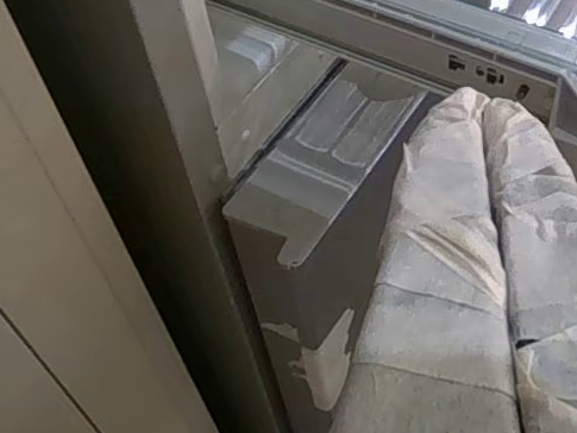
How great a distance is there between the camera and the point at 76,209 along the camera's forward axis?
1.545 ft

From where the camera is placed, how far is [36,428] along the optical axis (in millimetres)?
644

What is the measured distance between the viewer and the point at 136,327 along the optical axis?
0.577 meters

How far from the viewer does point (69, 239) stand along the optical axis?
488 millimetres

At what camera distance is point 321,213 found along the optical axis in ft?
1.690

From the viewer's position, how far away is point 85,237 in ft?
1.610
